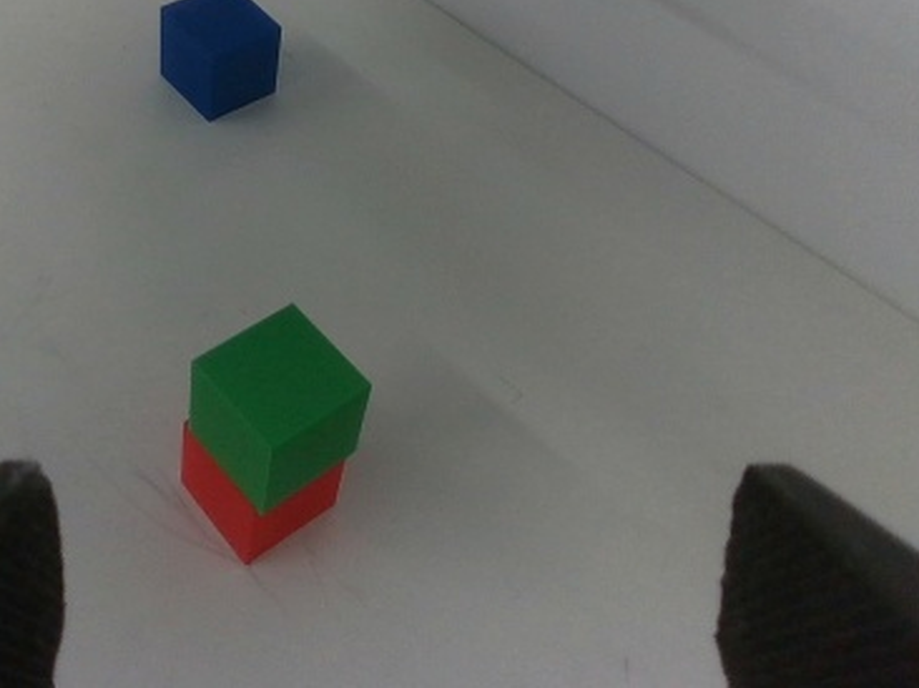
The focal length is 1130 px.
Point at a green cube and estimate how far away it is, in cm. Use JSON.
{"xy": [279, 390], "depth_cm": 42.6}
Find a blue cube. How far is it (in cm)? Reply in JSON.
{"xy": [219, 31], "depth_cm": 63.6}
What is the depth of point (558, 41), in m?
0.72
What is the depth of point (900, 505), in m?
0.55
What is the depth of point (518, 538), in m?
0.51
